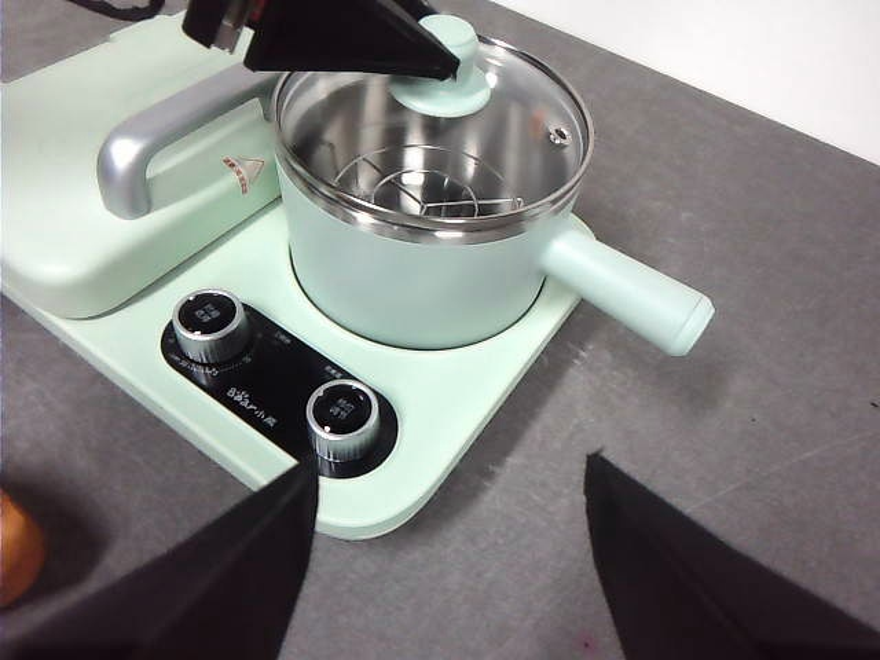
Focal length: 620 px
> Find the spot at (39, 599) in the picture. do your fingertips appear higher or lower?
higher
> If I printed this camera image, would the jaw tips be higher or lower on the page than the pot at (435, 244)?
lower
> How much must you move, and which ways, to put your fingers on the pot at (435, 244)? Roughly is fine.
left: 1 cm / up: 1 cm / forward: 16 cm
